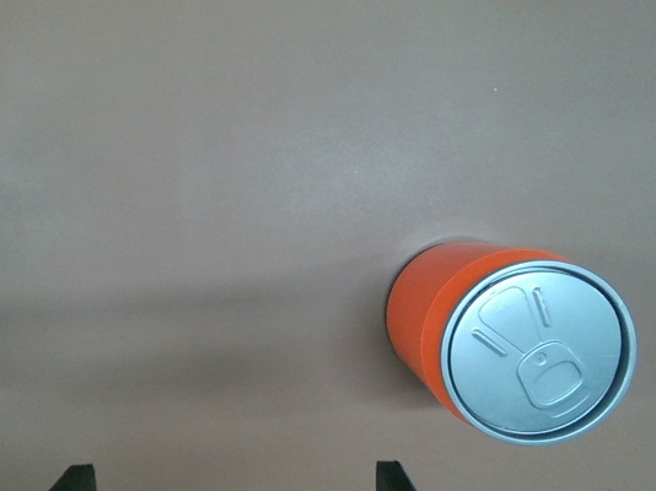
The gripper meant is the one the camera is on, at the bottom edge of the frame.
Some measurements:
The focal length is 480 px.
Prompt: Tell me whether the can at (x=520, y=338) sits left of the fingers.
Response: no

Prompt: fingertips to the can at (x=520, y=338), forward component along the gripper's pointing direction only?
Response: It's 25.1 cm.

